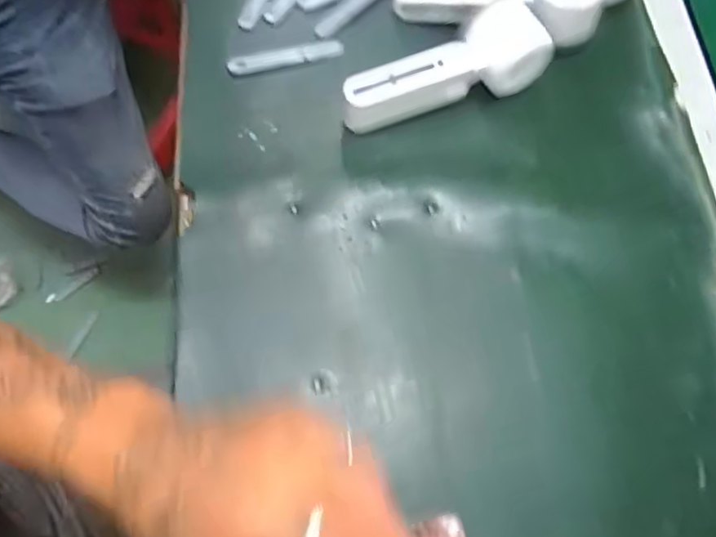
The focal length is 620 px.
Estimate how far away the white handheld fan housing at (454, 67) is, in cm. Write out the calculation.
Edges: (348, 129), (545, 27)
Actual size ≈ 17.2 cm
Size in the image = √((545 - 348)² + (129 - 27)²) = 222 px
Distance = focal length · actual size / size in the image = 620 · 17.2 / 222 = 48.0 cm
